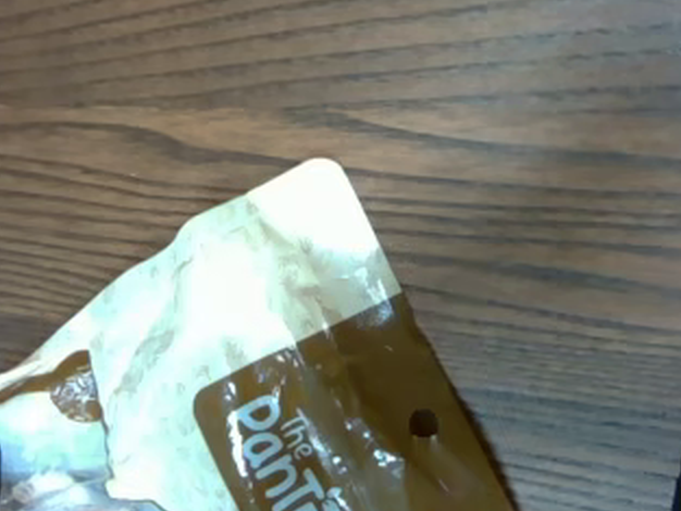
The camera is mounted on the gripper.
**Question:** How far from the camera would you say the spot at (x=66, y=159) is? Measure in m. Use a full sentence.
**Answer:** The camera sees the spot at (x=66, y=159) at a depth of 0.229 m.

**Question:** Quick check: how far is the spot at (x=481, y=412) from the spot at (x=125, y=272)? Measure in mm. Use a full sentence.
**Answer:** The spot at (x=481, y=412) and the spot at (x=125, y=272) sit about 118 mm from each other.

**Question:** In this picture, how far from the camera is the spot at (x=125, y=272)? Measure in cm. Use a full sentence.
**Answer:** The spot at (x=125, y=272) appears at a camera distance of 22.6 cm.

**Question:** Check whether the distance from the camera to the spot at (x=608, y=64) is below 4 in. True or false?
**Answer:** False

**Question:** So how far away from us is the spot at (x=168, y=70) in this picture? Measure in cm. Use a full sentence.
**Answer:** Seen from the camera, the spot at (x=168, y=70) lies at a depth of 20.9 cm.

